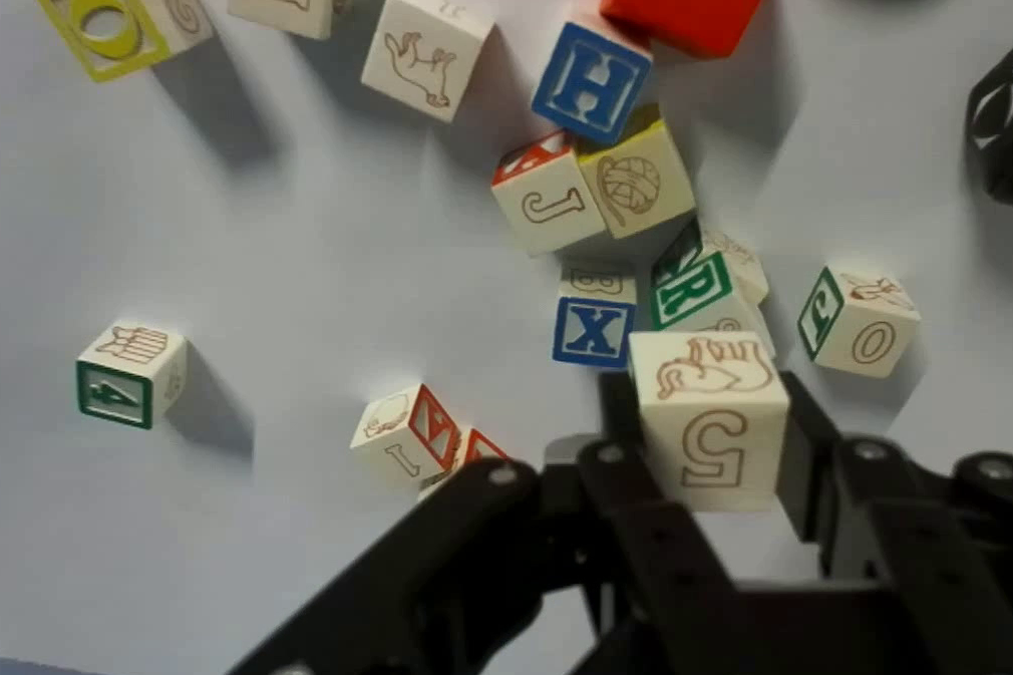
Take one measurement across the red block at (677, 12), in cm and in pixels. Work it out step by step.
Actual span ≈ 4.5 cm
Opposite edges: (602, 12), (754, 12)
Span in the image = 754 − 602 = 152 px
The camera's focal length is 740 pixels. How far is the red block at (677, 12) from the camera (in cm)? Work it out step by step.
Distance = focal length × actual span ÷ span in the image = 740 × 4.5 ÷ 152 = 21.9 cm
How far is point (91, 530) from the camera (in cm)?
40.0
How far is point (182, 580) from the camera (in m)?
0.418
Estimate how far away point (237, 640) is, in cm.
44.7
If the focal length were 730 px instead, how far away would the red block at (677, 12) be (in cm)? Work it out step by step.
Distance = focal length × actual span ÷ span in the image = 730 × 4.5 ÷ 152 = 21.6 cm
